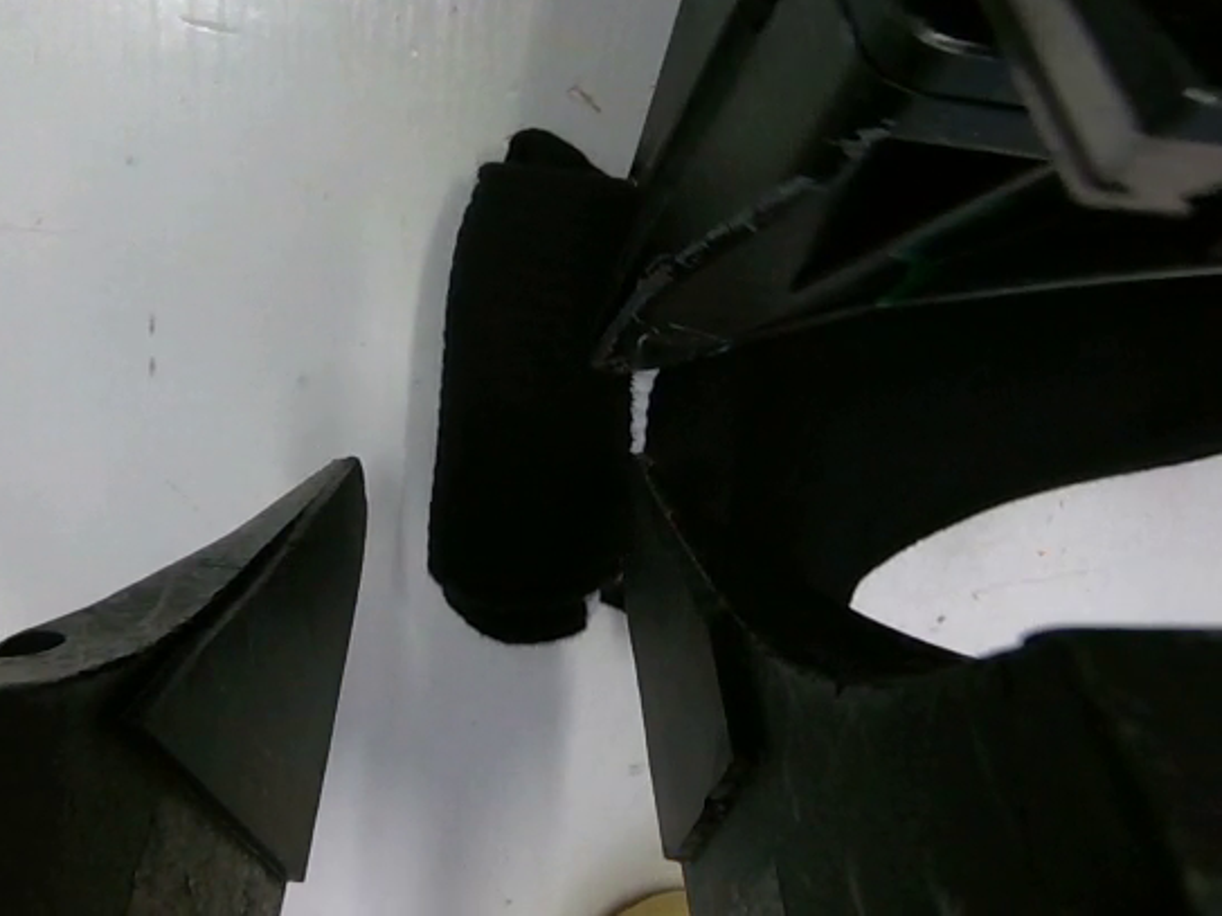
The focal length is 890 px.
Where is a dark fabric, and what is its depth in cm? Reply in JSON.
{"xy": [529, 482], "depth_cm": 15.0}
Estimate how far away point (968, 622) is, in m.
0.203
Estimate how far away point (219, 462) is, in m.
0.170
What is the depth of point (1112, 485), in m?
0.198
